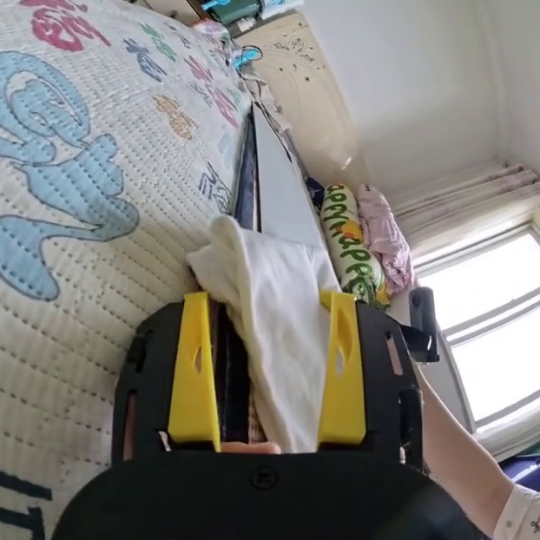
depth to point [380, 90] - 1.80 metres
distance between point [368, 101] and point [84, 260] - 2.59 metres
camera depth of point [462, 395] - 1.25 metres
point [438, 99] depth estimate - 1.78 metres
